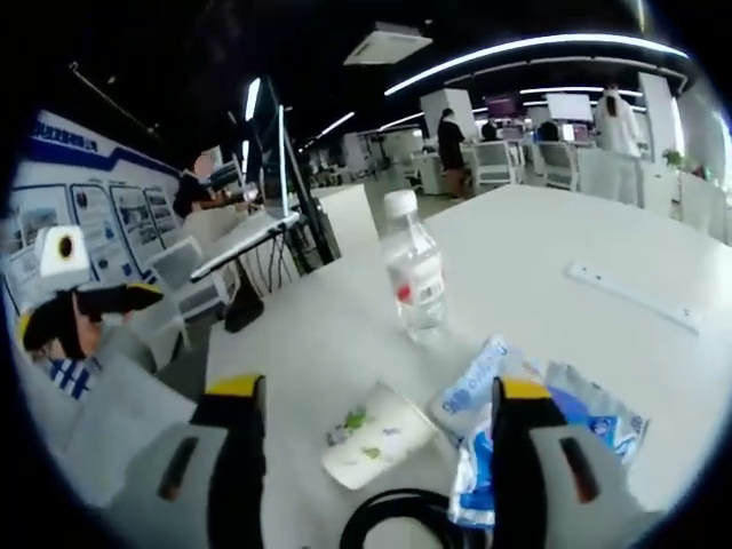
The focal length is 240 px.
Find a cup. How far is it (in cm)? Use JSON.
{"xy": [372, 435], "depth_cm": 13.9}
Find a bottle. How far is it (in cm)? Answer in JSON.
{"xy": [415, 275], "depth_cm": 23.5}
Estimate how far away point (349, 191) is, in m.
1.862
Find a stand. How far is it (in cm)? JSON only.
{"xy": [245, 307], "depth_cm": 45.2}
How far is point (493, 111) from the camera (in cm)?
240.2
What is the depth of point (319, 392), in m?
0.253
